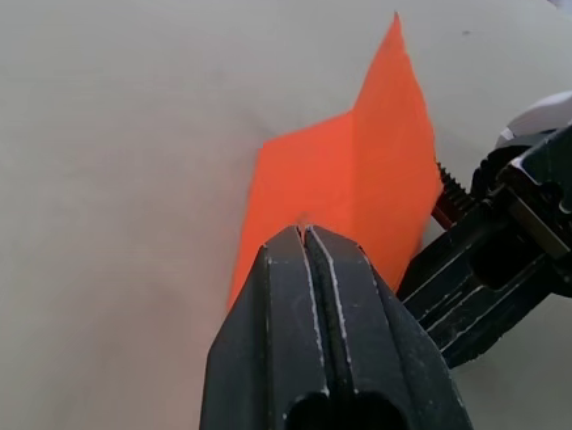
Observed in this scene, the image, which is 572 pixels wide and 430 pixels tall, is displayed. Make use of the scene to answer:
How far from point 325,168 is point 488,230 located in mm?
49

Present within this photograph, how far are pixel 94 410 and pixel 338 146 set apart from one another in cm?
9.5

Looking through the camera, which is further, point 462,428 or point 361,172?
point 361,172

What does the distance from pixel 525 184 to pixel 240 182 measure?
90 mm

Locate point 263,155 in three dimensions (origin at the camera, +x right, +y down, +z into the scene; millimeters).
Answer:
(-8, -22, 192)

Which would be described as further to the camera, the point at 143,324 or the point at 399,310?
the point at 143,324

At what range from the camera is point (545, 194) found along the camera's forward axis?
0.460 ft

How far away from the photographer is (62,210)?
14.3 cm

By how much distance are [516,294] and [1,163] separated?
15.0cm

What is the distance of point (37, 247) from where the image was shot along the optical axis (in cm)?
13.3

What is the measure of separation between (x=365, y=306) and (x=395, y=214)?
0.065m

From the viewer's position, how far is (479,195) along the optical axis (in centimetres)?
16.7

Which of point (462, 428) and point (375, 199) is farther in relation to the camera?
point (375, 199)

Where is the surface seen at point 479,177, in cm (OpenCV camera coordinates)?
(6.1, -1.2, 16.6)

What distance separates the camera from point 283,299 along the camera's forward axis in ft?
0.226

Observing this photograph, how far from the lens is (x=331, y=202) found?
0.139 m

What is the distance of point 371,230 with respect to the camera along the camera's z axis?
129mm

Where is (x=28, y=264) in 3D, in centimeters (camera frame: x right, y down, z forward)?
(-6.6, 1.3, 12.9)

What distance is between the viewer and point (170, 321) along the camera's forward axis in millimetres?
136

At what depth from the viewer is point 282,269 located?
7.4 cm

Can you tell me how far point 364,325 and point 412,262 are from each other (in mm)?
85
